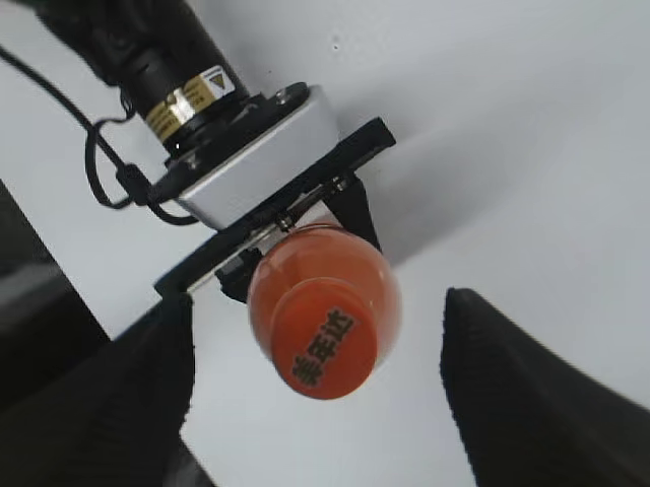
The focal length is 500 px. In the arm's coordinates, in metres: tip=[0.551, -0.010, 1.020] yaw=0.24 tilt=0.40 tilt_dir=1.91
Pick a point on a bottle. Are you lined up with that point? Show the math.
Bottle: at (323, 291)
Where the gripper would land: (324, 315)
Gap right in the image ≈ -0.001 m
Gap up in the image ≈ 0.006 m
Image right, in the arm's axes = (cos(yaw), sin(yaw)) = (cos(0.24), sin(0.24)) = (0.971, 0.238)
Image up, in the arm's axes = (-sin(yaw), cos(yaw)) = (-0.238, 0.971)
Move = gap right × image right + gap up × image up = -0.001 × (0.971, 0.238) + 0.006 × (-0.238, 0.971) = (-0.002, 0.006) m
Goal = tip + move = (0.551, -0.010) + (-0.002, 0.006) = (0.549, -0.004) m
Distance to move = √((-0.002)² + 0.006²) = 0.006 m
Lined up (within 0.02 m)? 0.006 < 0.02, so yes
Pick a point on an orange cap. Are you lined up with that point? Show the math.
Orange cap: at (323, 335)
Where the gripper would land: (324, 315)
Gap right in the image ≈ 0.000 m
Gap up in the image ≈ -0.005 m
Image right, in the arm's axes = (cos(yaw), sin(yaw)) = (cos(0.24), sin(0.24)) = (0.971, 0.238)
Image up, in the arm's axes = (-sin(yaw), cos(yaw)) = (-0.238, 0.971)
Move = gap right × image right + gap up × image up = 0.000 × (0.971, 0.238) + (-0.005) × (-0.238, 0.971) = (0.001, -0.005) m
Goal = tip + move = (0.551, -0.010) + (0.001, -0.005) = (0.552, -0.015) m
Distance to move = √(0.001² + (-0.005)²) = 0.005 m
Lined up (within 0.02 m)? 0.005 < 0.02, so yes
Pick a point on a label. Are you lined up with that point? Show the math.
Label: at (206, 88)
Where the gripper would land: (324, 315)
Gap right in the image ≈ -0.064 m
Gap up in the image ≈ 0.094 m
Image right, in the arm's axes = (cos(yaw), sin(yaw)) = (cos(0.24), sin(0.24)) = (0.971, 0.238)
Image up, in the arm's axes = (-sin(yaw), cos(yaw)) = (-0.238, 0.971)
Move = gap right × image right + gap up × image up = -0.064 × (0.971, 0.238) + 0.094 × (-0.238, 0.971) = (-0.085, 0.076) m
Goal = tip + move = (0.551, -0.010) + (-0.085, 0.076) = (0.466, 0.066) m
Distance to move = √((-0.085)² + 0.076²) = 0.114 m
Lined up (within 0.02 m)? 0.114 ≥ 0.02, so no
